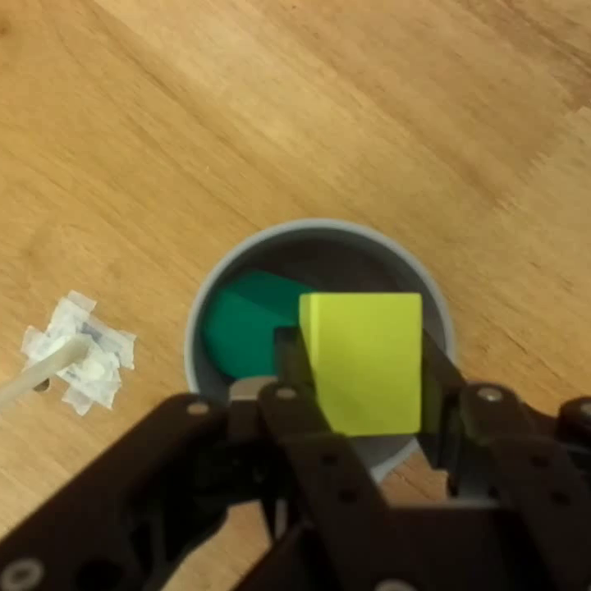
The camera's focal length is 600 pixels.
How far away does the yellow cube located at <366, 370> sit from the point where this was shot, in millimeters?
151 mm

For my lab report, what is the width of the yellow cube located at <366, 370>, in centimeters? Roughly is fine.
3 cm

